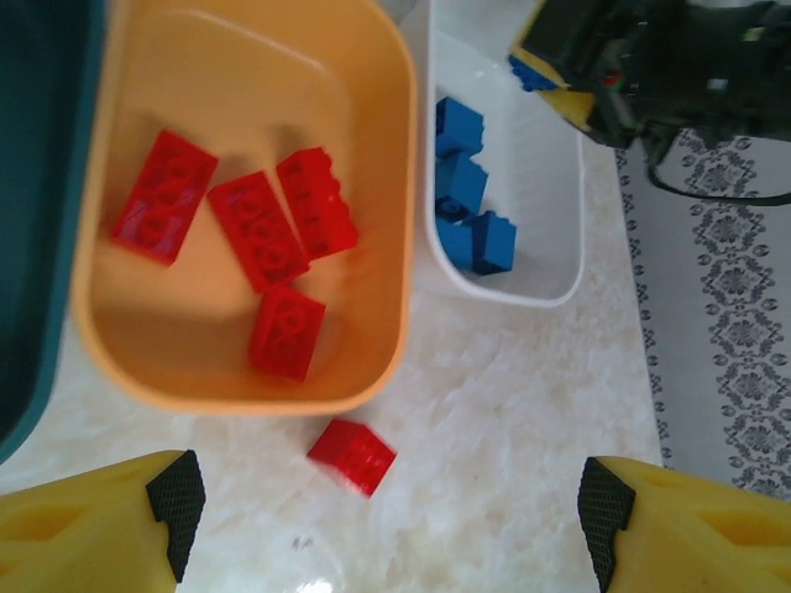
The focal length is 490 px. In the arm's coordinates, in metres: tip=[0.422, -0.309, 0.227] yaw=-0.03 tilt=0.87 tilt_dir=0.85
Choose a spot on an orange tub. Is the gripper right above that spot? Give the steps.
Orange tub: at (260, 80)
Where the gripper would land: (154, 417)
Error right in the picture ≈ 0.043 m
Error up in the picture ≈ 0.208 m
Picture right, in the arm's axes = (cos(yaw), sin(yaw)) = (cos(-0.03), sin(-0.03)) = (1.000, -0.030)
Picture up, in the arm's axes = (-sin(yaw), cos(yaw)) = (0.030, 1.000)
Move = error right × picture right + error up × picture up = 0.043 × (1.000, -0.030) + 0.208 × (0.030, 1.000) = (0.049, 0.207) m
New position = tip + move = (0.422, -0.309) + (0.049, 0.207) = (0.471, -0.102) m
Distance to move = √(0.049² + 0.207²) = 0.213 m
Lined up (within 0.02 m)? 0.213 ≥ 0.02, so no
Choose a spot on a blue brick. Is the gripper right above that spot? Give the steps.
Blue brick: at (460, 179)
Where the gripper would land: (154, 417)
Error right in the picture ≈ 0.187 m
Error up in the picture ≈ 0.169 m
Picture right, in the arm's axes = (cos(yaw), sin(yaw)) = (cos(-0.03), sin(-0.03)) = (1.000, -0.030)
Picture up, in the arm's axes = (-sin(yaw), cos(yaw)) = (0.030, 1.000)
Move = error right × picture right + error up × picture up = 0.187 × (1.000, -0.030) + 0.169 × (0.030, 1.000) = (0.192, 0.163) m
New position = tip + move = (0.422, -0.309) + (0.192, 0.163) = (0.614, -0.146) m
Distance to move = √(0.192² + 0.163²) = 0.252 m
Lined up (within 0.02 m)? 0.252 ≥ 0.02, so no
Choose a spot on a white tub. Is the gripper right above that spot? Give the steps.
White tub: at (460, 40)
Where the gripper would land: (154, 417)
Error right in the picture ≈ 0.210 m
Error up in the picture ≈ 0.308 m
Picture right, in the arm's axes = (cos(yaw), sin(yaw)) = (cos(-0.03), sin(-0.03)) = (1.000, -0.030)
Picture up, in the arm's axes = (-sin(yaw), cos(yaw)) = (0.030, 1.000)
Move = error right × picture right + error up × picture up = 0.210 × (1.000, -0.030) + 0.308 × (0.030, 1.000) = (0.219, 0.302) m
New position = tip + move = (0.422, -0.309) + (0.219, 0.302) = (0.641, -0.007) m
Distance to move = √(0.219² + 0.302²) = 0.373 m
Lined up (within 0.02 m)? 0.373 ≥ 0.02, so no
